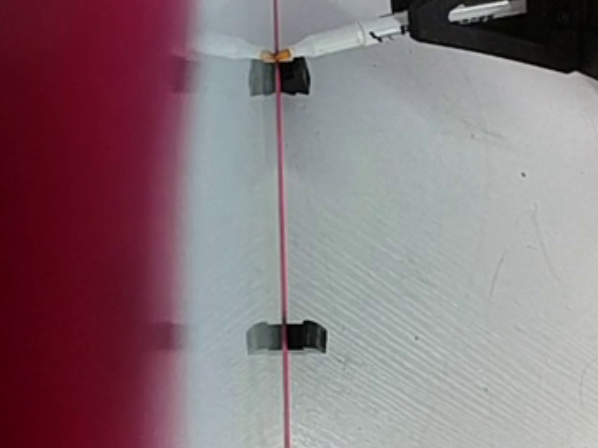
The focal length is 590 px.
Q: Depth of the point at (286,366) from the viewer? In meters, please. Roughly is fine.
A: Around 0.30 m.
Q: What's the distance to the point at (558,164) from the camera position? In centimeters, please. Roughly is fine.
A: That's 46 cm.
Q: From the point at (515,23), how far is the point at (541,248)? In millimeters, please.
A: I'd say 227 mm.
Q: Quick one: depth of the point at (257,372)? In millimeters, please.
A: Around 293 mm.
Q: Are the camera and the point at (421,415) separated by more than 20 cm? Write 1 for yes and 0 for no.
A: 1
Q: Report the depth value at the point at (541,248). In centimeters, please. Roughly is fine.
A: The depth is 41 cm.
